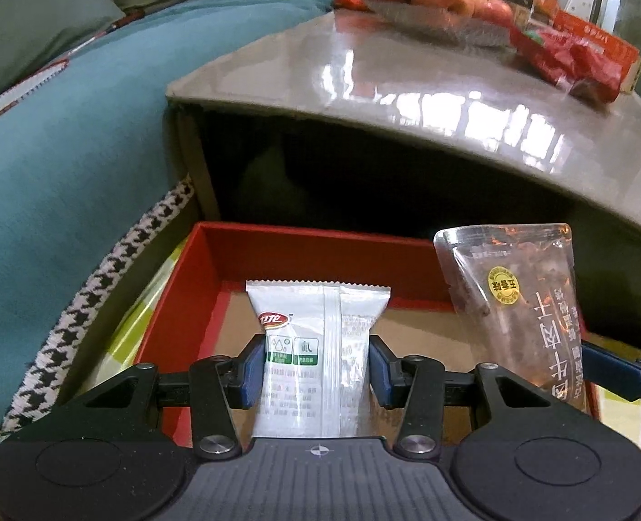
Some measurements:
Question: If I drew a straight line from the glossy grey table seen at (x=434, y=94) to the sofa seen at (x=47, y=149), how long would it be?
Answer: 28.3 cm

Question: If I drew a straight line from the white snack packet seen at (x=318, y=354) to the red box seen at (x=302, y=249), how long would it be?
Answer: 11.7 cm

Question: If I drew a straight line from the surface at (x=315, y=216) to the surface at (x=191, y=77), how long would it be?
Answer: 15.8 cm

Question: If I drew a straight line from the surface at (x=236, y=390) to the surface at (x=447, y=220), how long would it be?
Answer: 18.9 cm

